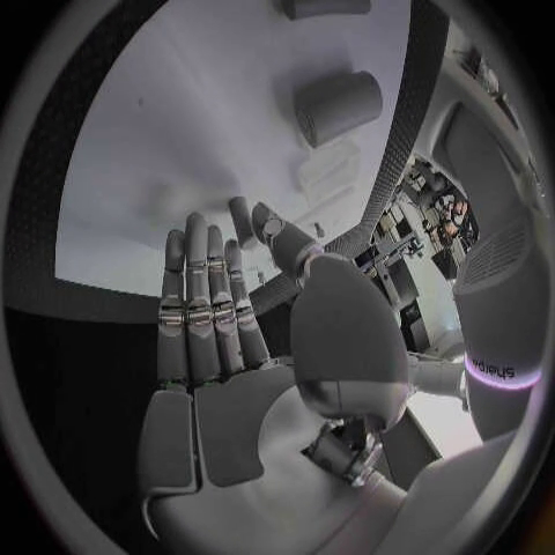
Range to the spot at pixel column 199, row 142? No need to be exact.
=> 8 cm
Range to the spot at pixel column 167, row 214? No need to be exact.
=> 11 cm
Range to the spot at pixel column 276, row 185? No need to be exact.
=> 15 cm
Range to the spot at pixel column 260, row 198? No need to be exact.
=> 15 cm
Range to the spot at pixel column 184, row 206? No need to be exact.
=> 11 cm
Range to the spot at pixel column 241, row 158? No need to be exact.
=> 11 cm
